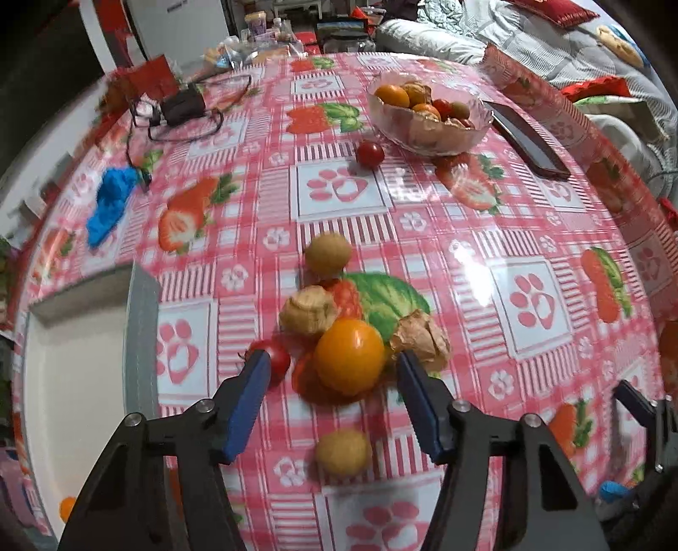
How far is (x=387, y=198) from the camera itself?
7.38 inches

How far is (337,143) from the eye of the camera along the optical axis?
22.2 cm

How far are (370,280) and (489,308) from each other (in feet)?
0.265

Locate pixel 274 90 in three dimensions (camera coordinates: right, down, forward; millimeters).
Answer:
(-86, -294, 296)

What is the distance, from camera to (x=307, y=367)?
13.9cm

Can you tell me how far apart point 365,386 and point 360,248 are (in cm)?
9.0

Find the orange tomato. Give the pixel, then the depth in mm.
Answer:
(350, 360), 113 mm

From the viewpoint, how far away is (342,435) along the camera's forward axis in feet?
0.355

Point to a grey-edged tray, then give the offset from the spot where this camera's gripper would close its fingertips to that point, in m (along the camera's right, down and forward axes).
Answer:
(140, 322), offset (-0.124, -0.013, 0.003)

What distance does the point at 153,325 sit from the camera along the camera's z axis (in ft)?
0.489

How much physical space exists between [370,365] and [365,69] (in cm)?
46.1

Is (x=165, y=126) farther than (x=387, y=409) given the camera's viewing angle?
Yes

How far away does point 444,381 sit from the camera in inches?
5.14

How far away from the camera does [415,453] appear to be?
4.54 inches

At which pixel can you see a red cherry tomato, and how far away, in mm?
(276, 358), 126 mm

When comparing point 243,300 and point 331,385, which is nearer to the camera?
point 331,385

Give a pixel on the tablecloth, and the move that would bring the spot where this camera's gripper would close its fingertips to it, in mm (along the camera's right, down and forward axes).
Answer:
(530,237), offset (164, -77, 37)

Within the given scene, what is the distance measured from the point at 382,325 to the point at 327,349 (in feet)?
0.145

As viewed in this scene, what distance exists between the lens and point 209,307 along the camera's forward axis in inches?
6.23

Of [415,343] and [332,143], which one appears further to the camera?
[332,143]

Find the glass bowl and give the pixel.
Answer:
[475, 136]

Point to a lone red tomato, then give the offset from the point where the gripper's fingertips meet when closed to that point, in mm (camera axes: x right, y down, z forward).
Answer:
(370, 154), offset (31, -145, 60)

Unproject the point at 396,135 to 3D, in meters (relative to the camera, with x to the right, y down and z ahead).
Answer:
(0.056, -0.135, 0.195)
